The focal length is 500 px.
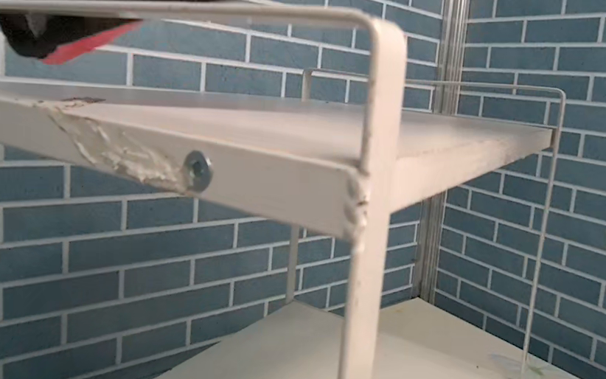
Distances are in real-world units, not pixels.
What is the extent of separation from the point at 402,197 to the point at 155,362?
2.153ft

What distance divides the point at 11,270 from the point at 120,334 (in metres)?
0.151

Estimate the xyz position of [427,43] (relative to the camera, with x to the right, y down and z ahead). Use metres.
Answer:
(0.231, -0.250, 0.875)

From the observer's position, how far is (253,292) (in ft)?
2.554

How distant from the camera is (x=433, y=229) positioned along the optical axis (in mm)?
960

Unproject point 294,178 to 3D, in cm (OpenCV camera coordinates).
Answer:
(-0.1, -0.2, 9.1)

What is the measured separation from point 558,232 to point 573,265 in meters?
0.051

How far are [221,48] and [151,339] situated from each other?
364mm

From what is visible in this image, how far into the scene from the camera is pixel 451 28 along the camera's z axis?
0.872 meters

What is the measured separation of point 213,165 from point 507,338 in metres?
0.881

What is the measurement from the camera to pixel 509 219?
0.840 metres

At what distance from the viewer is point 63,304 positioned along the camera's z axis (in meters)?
0.598

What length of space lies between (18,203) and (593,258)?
30.32 inches

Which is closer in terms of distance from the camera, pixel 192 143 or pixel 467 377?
pixel 192 143

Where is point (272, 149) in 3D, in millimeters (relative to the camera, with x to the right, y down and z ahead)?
(-6, -7, 96)

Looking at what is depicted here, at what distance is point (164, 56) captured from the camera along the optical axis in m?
0.597

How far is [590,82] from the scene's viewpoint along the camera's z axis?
71.7 cm

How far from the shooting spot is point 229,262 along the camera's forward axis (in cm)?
73.2

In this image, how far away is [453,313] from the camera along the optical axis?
94.0 cm
